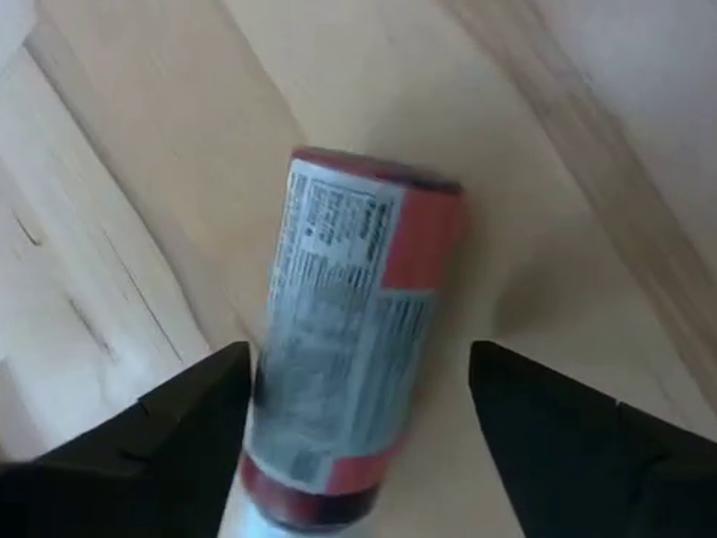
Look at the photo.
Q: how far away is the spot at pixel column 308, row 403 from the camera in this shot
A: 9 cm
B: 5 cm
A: A
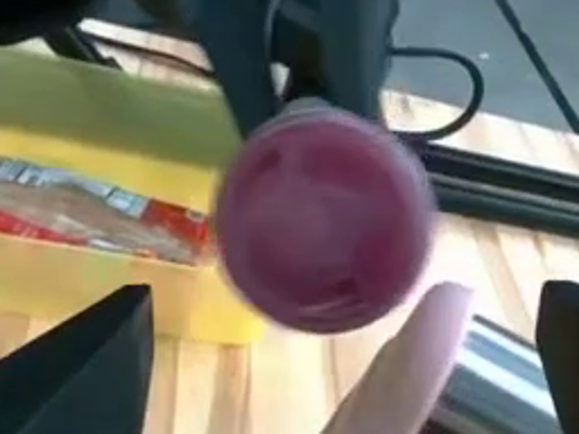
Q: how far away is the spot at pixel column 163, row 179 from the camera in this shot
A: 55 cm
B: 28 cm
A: A
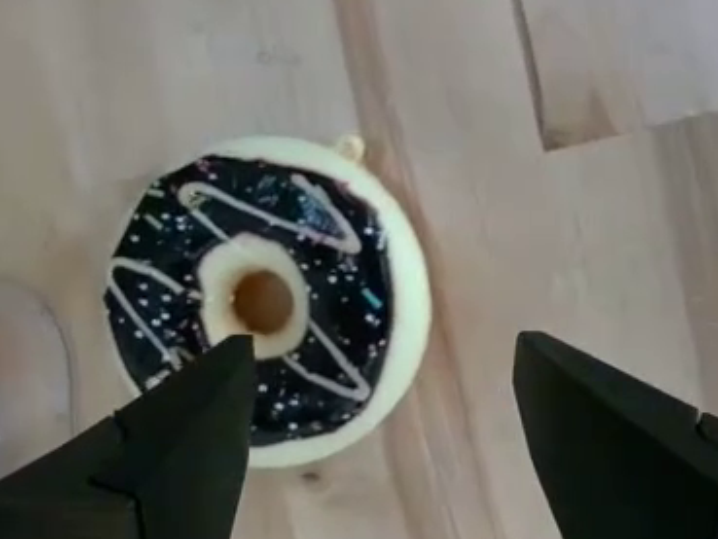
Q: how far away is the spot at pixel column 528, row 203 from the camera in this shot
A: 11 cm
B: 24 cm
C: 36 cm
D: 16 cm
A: D
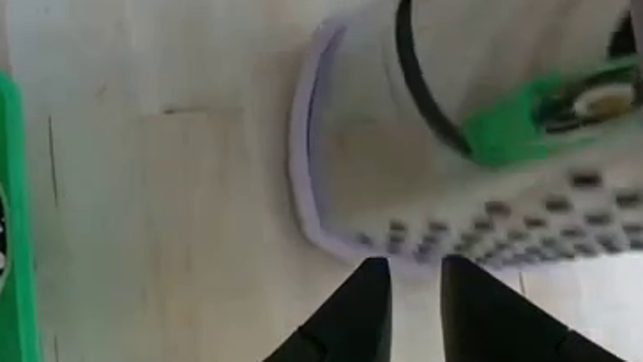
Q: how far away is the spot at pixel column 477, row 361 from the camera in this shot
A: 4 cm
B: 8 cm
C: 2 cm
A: B
